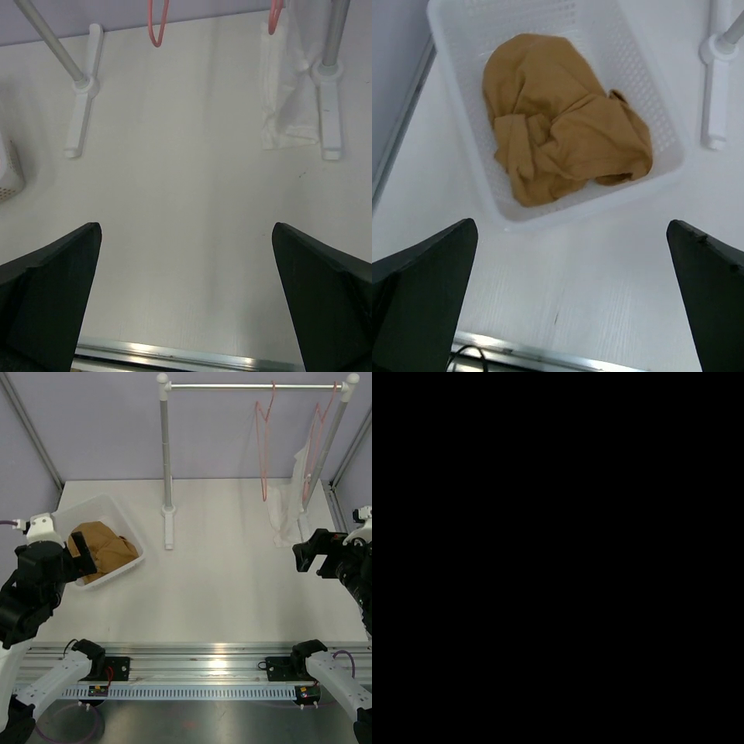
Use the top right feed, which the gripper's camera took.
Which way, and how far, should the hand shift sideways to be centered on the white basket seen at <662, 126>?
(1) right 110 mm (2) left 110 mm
1
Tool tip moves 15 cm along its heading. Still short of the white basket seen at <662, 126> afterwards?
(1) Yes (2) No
1
